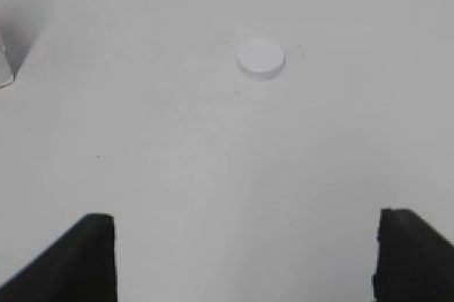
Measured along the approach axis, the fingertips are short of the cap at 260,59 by 34.8 cm.
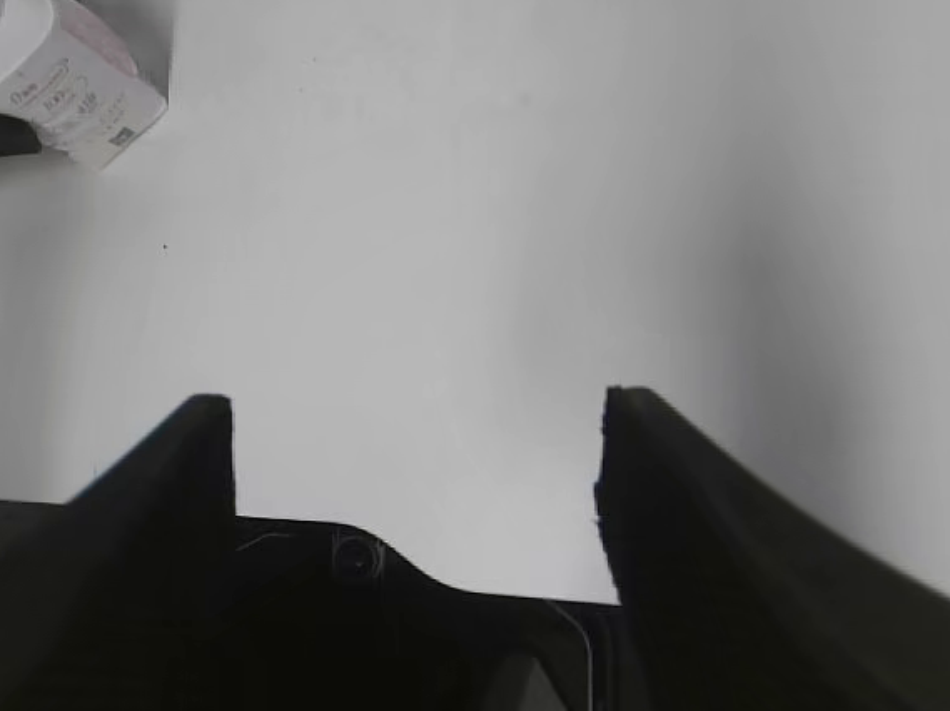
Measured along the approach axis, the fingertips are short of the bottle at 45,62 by 24.5 cm.
